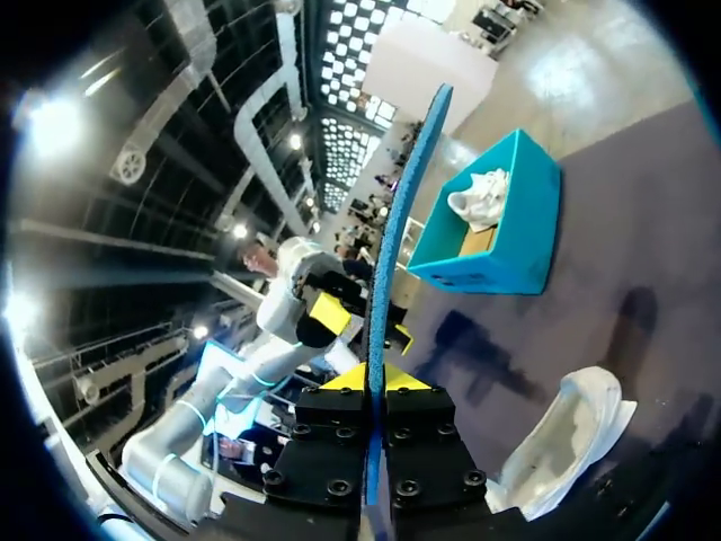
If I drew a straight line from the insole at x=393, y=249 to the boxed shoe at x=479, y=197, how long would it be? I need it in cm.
50 centimeters

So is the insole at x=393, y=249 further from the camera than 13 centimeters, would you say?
no

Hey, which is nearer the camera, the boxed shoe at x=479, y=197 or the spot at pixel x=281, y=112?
the boxed shoe at x=479, y=197

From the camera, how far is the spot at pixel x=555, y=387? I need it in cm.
23 centimeters

